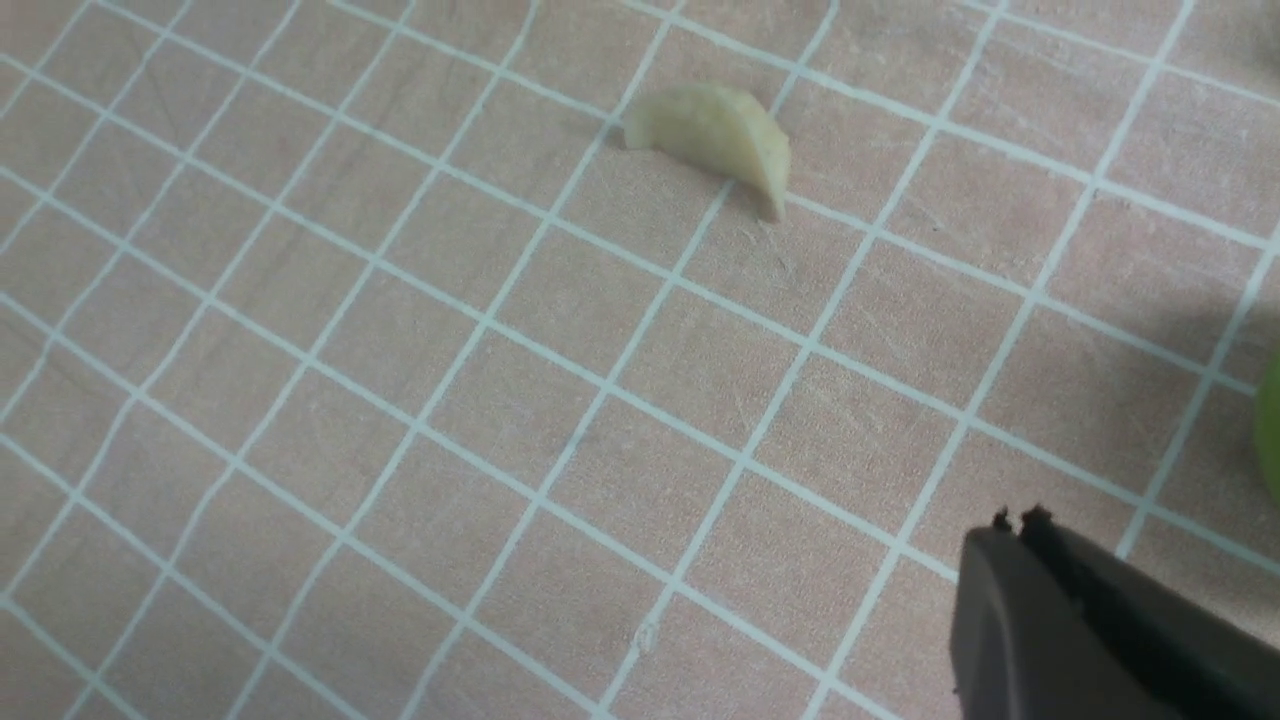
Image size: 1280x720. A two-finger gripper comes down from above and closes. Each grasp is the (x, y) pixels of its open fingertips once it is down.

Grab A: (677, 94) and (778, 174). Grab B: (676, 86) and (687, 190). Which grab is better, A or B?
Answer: B

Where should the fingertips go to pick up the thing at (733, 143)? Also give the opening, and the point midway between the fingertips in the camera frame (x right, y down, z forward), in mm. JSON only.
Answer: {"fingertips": [[676, 185], [776, 81]], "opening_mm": 46, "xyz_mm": [21, -77, 287]}

